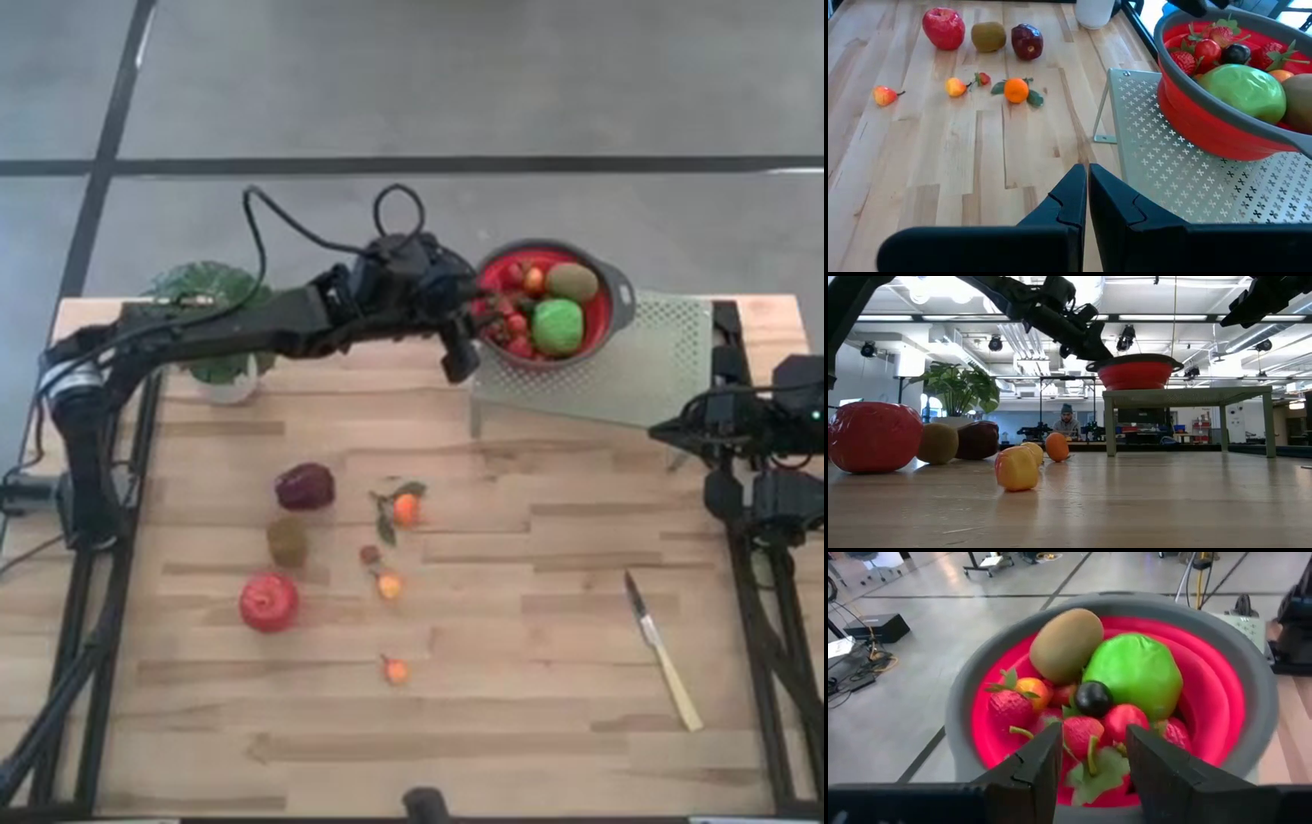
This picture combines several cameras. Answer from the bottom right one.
Input: gripper to the brown kiwi at x=1064, y=642 move?? left right up down fwd back
Answer in inches.
Output: Your fingertips get to the brown kiwi at x=1064, y=642 if you move the hand 0.7 inches to the left, 1.0 inches up and 4.0 inches forward.
Input: Horizontal and vertical move so the jaws point at the bowl at x=1251, y=688, in inches?
Output: To center the bowl at x=1251, y=688 on the tool axis, the gripper moves 3.6 inches to the right and 0.4 inches up.
Input: Using the camera on the wrist, should the hand be nudged up or down to point right at the bright green fruit at x=1135, y=672?
Output: Aiming the end effector at the bright green fruit at x=1135, y=672 requires, in the camera image, a move up.
Input: If I'm looking through this camera, how far away is the black berry at x=1093, y=697, in inches?
Output: The camera sees the black berry at x=1093, y=697 at a depth of 5.9 inches.
Input: I need the approach-axis distance from the fingertips to the bowl at x=1251, y=688. Answer in inches.
Output: Projected onto the approach axis, the distance from the fingertips to the bowl at x=1251, y=688 comes to 1.3 inches.
Input: Sideways distance, fingertips to the bright green fruit at x=1135, y=672, in inches?
Output: The lateral offset of the bright green fruit at x=1135, y=672 from the gripper fingertips is 1.3 inches to the right.
